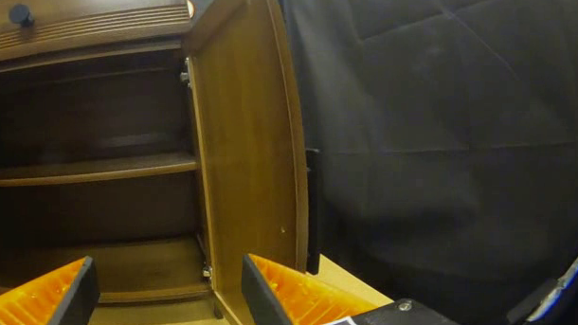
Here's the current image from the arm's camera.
> Looking at this photo, what's the depth of point (127, 277)?
0.560 m
> In this image, is the double-door shoe cabinet at (52, 90) over 1.1 m away from the camera?
no
> From this vantage point, how far off is point (8, 141)?
0.560 m
> Distance of point (328, 229) from camera < 1.9 m?
yes
> Answer this for the image: point (355, 51) closer to the camera than point (304, 207)?
no
> In this picture, how far from the camera is point (183, 204)?
0.830 m
> Estimate the camera's range to point (178, 29).
0.415 m
